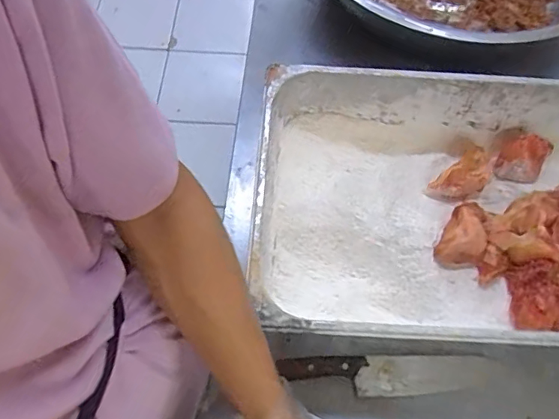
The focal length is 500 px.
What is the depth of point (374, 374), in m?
0.591
